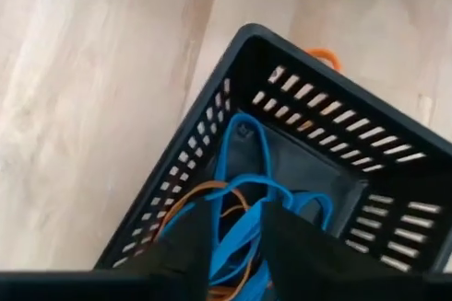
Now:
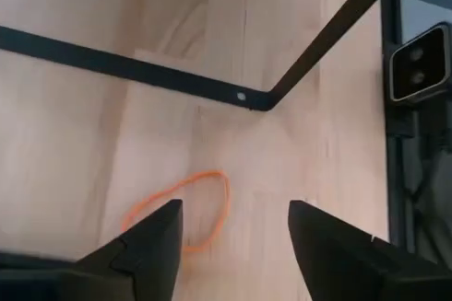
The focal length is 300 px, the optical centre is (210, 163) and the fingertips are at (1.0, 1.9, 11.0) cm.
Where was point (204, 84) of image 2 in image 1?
out of view
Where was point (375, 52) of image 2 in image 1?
out of view
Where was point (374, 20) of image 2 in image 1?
out of view
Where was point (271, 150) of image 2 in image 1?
[387, 34]
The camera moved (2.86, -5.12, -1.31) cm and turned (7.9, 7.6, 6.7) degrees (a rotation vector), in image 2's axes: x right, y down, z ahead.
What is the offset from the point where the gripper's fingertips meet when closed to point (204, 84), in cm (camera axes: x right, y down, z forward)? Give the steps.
Same point in image 1: out of view, so can't triangulate
Depth: about 20.7 cm
Right of the camera = (x - centre x) * depth / focal length = (204 - 210) * 20.7 / 300 = -0.4 cm
Down from the camera = (y - centre y) * depth / focal length = (84 - 163) * 20.7 / 300 = -5.5 cm
From the fingertips = (right, down, depth) - fingertips = (-0.4, -5.5, 20.7) - (1.0, 1.9, 11.0) = (-1.4, -7.4, 9.7) cm
Between the fingers? no
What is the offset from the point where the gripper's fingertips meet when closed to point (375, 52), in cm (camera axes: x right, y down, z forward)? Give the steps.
Same point in image 1: out of view, so can't triangulate
Depth: about 24.0 cm
Right of the camera: about 13.4 cm
Down from the camera: about -9.1 cm
From the fingertips = (right, down, depth) - fingertips = (13.4, -9.1, 24.0) - (1.0, 1.9, 11.0) = (12.4, -11.0, 13.0) cm
Between the fingers? no
